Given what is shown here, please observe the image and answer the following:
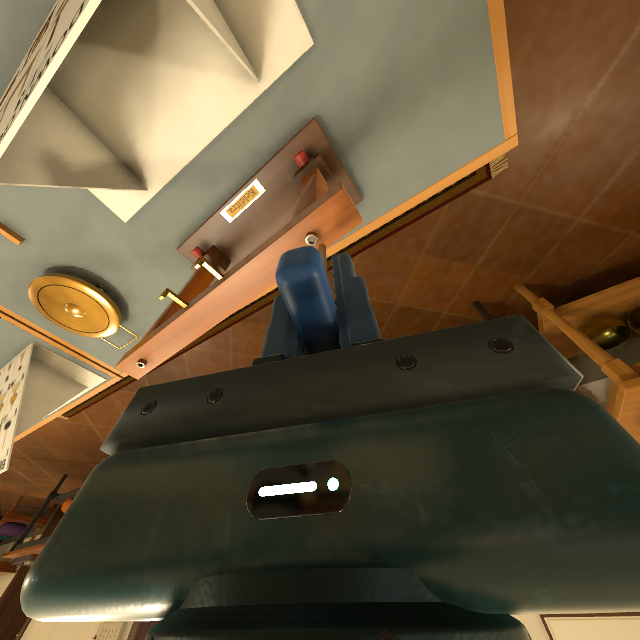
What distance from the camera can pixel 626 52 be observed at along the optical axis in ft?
2.806

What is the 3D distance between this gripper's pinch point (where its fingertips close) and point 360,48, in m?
0.376

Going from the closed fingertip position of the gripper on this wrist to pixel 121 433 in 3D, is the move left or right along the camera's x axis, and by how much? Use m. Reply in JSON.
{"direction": "left", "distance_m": 0.054}

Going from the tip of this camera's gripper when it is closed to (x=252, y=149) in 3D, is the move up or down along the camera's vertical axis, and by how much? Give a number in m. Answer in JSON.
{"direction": "up", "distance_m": 0.243}

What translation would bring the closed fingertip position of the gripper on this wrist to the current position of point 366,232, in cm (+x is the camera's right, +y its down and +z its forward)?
(8.9, -14.1, 33.0)

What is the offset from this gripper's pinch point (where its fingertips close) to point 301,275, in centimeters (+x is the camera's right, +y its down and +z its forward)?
(-0.7, 1.4, -7.2)

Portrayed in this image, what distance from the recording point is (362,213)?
1.502 feet

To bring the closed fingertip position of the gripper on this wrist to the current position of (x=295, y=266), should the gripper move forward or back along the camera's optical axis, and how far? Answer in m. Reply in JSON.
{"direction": "back", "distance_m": 0.072}

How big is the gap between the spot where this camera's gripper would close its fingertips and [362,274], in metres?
1.287

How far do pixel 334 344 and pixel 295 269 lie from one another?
35mm

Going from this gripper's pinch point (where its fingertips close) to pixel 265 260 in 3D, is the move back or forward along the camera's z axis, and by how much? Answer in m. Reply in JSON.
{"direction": "forward", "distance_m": 0.063}

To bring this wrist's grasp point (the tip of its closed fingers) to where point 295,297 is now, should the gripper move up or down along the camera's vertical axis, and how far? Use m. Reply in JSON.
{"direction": "down", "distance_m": 0.020}

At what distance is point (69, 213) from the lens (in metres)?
0.454

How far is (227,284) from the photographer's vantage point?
22.8 centimetres

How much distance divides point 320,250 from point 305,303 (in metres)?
0.097

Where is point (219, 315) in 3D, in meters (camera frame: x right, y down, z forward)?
(-0.101, -0.005, 0.251)

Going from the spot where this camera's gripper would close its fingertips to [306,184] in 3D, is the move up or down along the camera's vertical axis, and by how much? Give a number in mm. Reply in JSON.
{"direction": "up", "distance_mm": 137}

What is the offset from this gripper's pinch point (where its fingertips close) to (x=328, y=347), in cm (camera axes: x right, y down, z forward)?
(0.2, 3.9, -5.2)

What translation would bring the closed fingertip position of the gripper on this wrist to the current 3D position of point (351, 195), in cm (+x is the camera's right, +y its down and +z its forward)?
(5.3, -18.5, 27.5)

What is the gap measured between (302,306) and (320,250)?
3.81 inches
